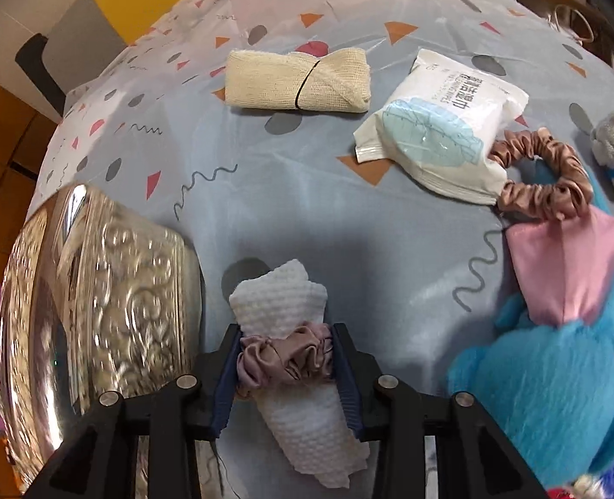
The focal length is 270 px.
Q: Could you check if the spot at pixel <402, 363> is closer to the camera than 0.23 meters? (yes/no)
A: yes
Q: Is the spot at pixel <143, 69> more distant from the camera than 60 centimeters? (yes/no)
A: no
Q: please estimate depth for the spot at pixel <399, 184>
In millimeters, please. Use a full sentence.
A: The spot at pixel <399, 184> lies at roughly 135 millimeters from the camera.
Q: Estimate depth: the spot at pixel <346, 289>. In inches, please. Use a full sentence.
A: In camera coordinates, the spot at pixel <346, 289> has a depth of 5.0 inches.
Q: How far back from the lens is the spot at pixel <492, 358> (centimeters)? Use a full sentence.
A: The distance between the lens and the spot at pixel <492, 358> is 7.6 centimeters.
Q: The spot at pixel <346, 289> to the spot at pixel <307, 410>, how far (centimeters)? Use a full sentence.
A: The distance separating the spot at pixel <346, 289> and the spot at pixel <307, 410> is roughly 5.9 centimeters.
